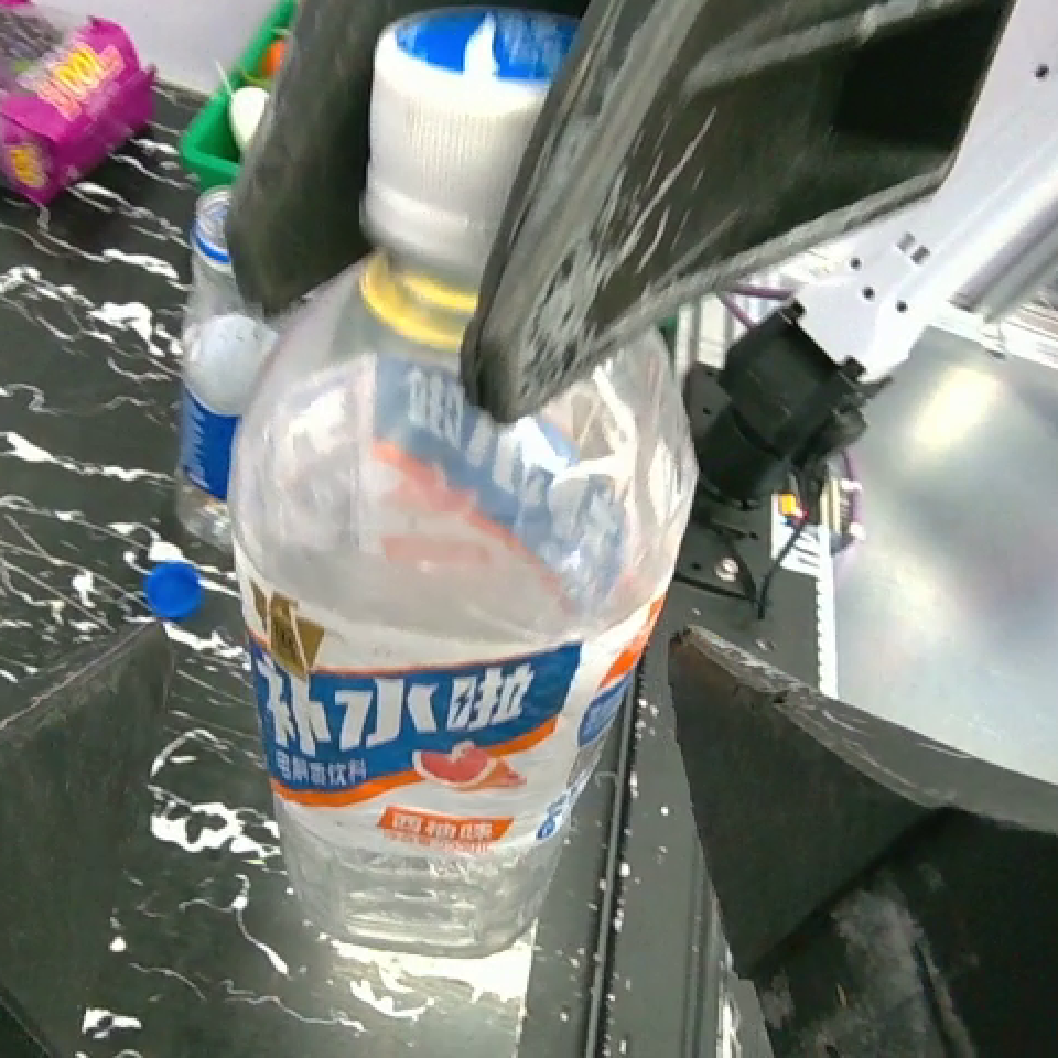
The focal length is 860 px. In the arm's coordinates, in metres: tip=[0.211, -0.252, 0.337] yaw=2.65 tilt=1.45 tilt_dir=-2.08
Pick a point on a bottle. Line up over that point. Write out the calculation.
Bottle: pixel (452, 571)
Going straight down, the gripper lands at: (413, 648)
Offset right in the image ≈ -0.002 m
Offset up in the image ≈ -0.008 m (measured in the arm's xy plane; from this camera angle, the point appears above the landing spot)
Image right, in the arm's axes = (cos(yaw), sin(yaw)) = (cos(2.65), sin(2.65)) = (-0.882, 0.472)
Image up, in the arm's axes = (-sin(yaw), cos(yaw)) = (-0.472, -0.882)
Move = offset right * image right + offset up * image up = -0.002 * (-0.882, 0.472) + (-0.008) * (-0.472, -0.882) = (0.006, 0.006) m
Goal = tip + move = (0.211, -0.252) + (0.006, 0.006) = (0.217, -0.246) m
Distance to move = sqrt(0.006^2 + 0.006^2) = 0.008 m
Lined up to begin with (within 0.02 m)? 0.008 < 0.02, so yes
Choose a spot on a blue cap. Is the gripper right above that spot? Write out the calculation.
Blue cap: pixel (173, 585)
Going straight down, the gripper lands at: (413, 648)
Offset right in the image ≈ -0.086 m
Offset up in the image ≈ 0.180 m
Image right, in the arm's axes = (cos(yaw), sin(yaw)) = (cos(2.65), sin(2.65)) = (-0.882, 0.472)
Image up, in the arm's axes = (-sin(yaw), cos(yaw)) = (-0.472, -0.882)
Move = offset right * image right + offset up * image up = -0.086 * (-0.882, 0.472) + 0.180 * (-0.472, -0.882) = (-0.009, -0.199) m
Goal = tip + move = (0.211, -0.252) + (-0.009, -0.199) = (0.202, -0.451) m
Distance to move = sqrt((-0.009)^2 + (-0.199)^2) = 0.199 m
Lined up (within 0.02 m)? 0.199 >= 0.02, so no
